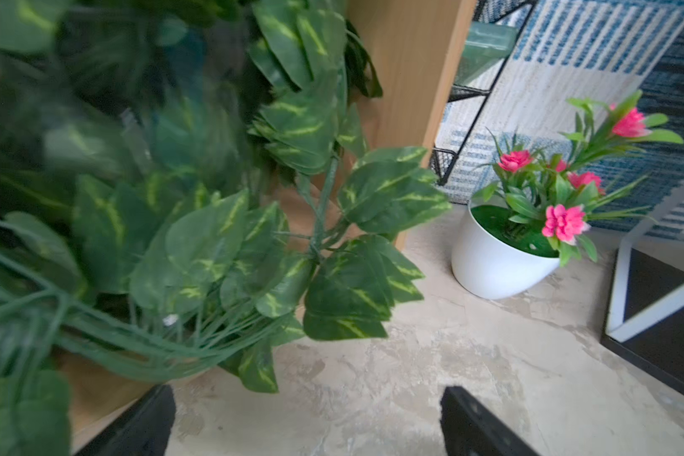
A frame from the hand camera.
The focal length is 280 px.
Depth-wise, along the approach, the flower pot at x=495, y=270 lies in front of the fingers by 7.2 inches.
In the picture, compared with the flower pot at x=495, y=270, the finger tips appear lower.
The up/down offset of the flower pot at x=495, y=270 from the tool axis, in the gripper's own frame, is 2.7 inches down.
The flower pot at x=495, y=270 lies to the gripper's right.
